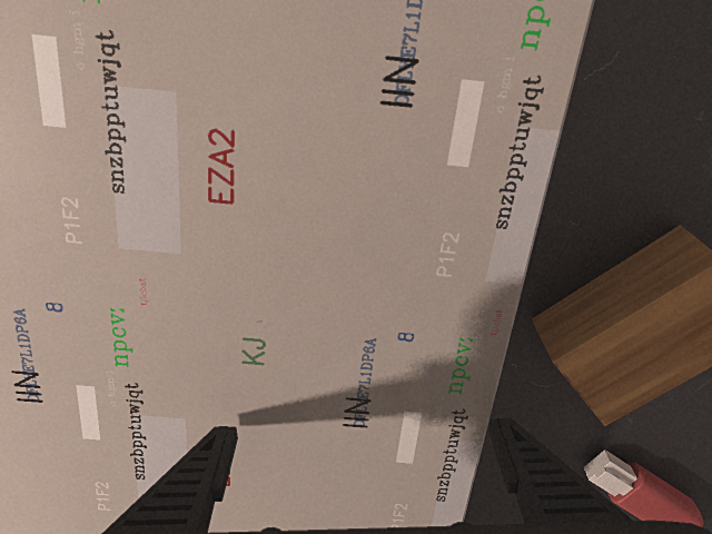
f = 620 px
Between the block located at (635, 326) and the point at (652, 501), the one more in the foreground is the block located at (635, 326).
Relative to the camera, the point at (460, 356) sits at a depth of 16.5 centimeters.
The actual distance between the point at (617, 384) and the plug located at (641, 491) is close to 6.8 centimeters.
